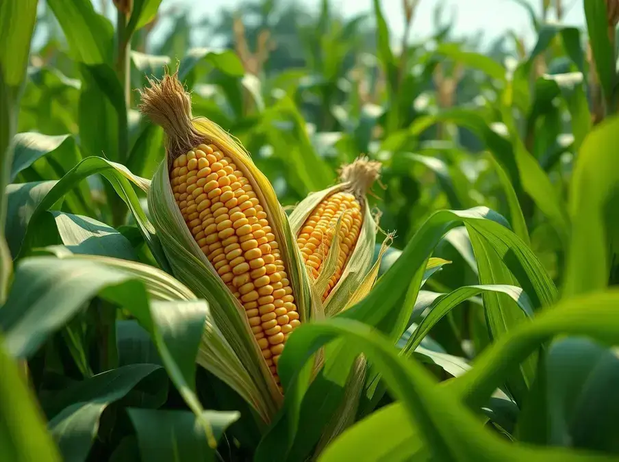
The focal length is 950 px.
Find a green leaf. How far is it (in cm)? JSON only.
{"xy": [422, 252], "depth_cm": 65.5}
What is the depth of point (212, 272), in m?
0.706
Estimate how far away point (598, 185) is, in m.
0.560
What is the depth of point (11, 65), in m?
0.639
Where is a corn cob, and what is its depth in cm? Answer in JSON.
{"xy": [224, 220], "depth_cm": 71.8}
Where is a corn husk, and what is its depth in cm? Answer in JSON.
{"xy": [208, 274], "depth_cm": 70.6}
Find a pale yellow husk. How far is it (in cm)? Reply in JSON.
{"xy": [357, 261], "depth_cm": 79.2}
